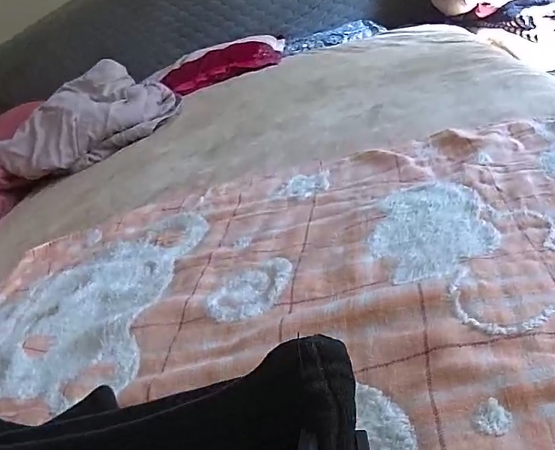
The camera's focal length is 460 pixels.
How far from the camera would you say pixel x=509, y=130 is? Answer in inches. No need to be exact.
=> It's about 17 inches away.
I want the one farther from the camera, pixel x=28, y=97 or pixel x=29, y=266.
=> It would be pixel x=28, y=97.
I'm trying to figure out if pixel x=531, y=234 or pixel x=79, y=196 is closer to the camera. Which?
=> Pixel x=531, y=234, it seems.
